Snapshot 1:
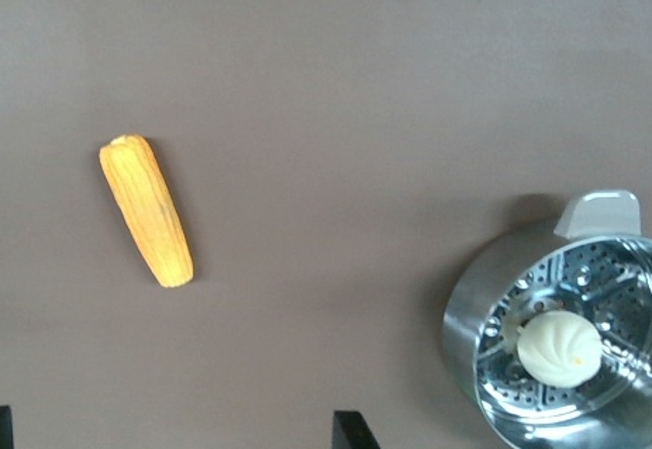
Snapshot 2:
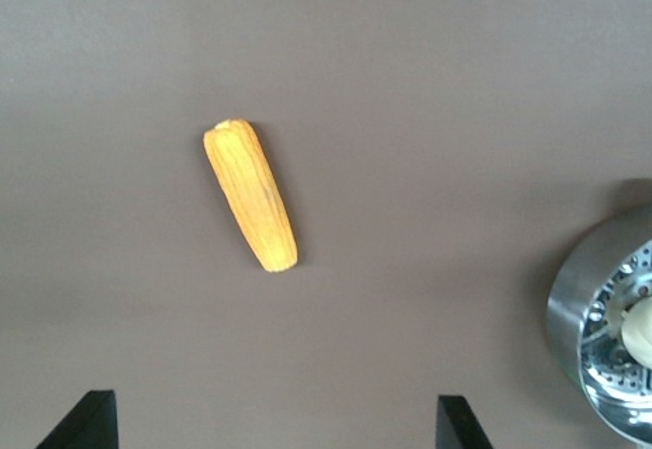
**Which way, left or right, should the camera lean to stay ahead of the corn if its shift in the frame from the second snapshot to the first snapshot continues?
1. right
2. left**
2

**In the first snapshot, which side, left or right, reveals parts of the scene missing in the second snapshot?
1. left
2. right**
2

